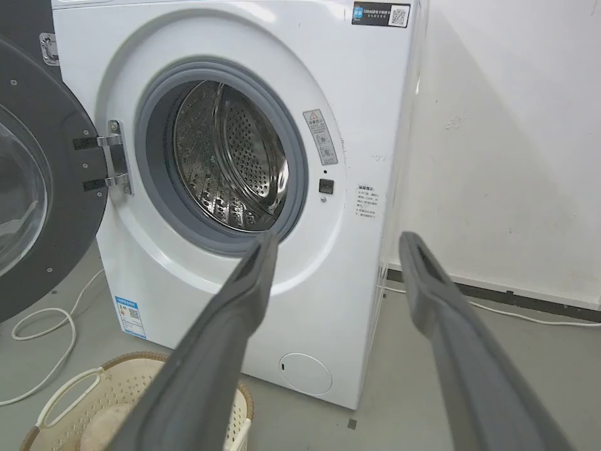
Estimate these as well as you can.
Q: Measure the straight-line distance from the surface at (444, 106) to the door at (65, 124). (Unit: cm)
A: 83.8
Q: Along the viewing direction, how far away is the door at (65, 124)? (Unit: cm)
A: 51.2
Q: From this vantage point, how far off is the surface at (184, 357)? (Unit: cm)
A: 6.9
Q: Please tell me the depth of the surface at (444, 106) as seen from the camera. (Unit: cm)
A: 79.9
Q: Looking at this photo, what's the depth of the surface at (5, 272)? (Unit: cm)
A: 50.3
Q: Of the surface at (472, 197) and the surface at (234, 76), which one is farther from the camera?
A: surface at (472, 197)
